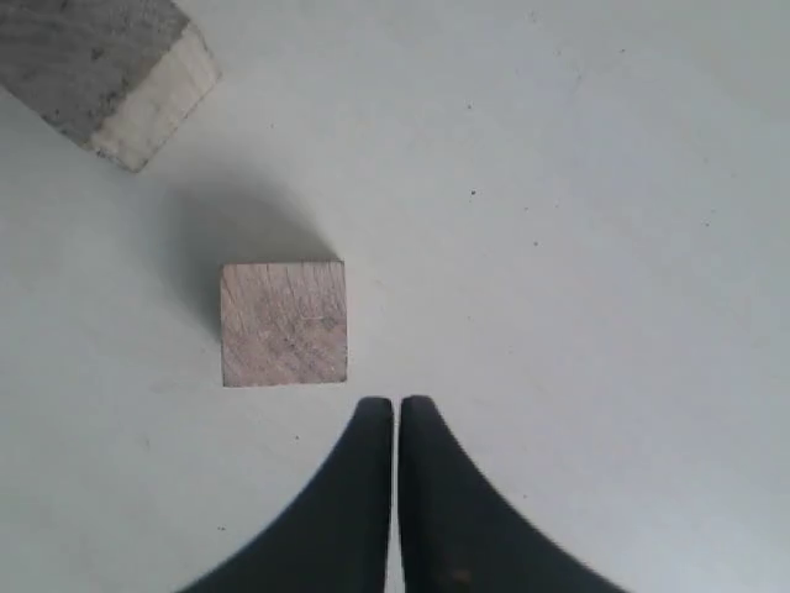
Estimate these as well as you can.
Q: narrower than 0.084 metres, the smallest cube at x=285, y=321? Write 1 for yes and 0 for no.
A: 1
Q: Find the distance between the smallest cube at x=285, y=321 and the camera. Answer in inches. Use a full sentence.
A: The distance from the camera to the smallest cube at x=285, y=321 is 7.3 inches.
